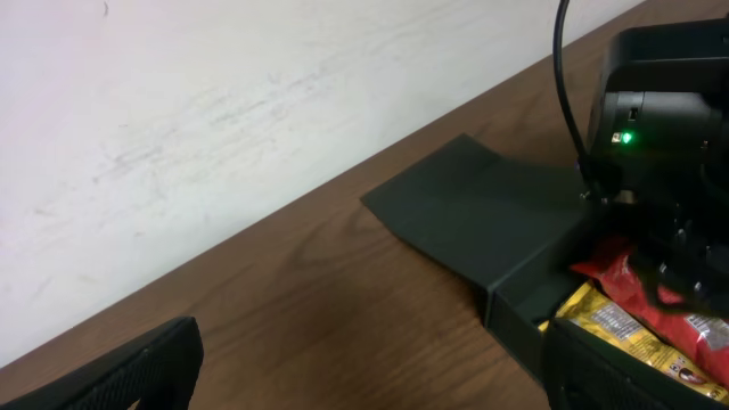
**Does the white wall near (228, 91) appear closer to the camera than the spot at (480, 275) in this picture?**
no

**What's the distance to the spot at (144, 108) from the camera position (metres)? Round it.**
0.41 m

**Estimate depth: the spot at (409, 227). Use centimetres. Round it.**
47 cm

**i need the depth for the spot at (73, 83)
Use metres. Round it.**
0.36 m

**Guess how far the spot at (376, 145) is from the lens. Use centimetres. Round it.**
61 cm

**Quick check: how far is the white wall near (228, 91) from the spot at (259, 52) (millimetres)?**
59 mm

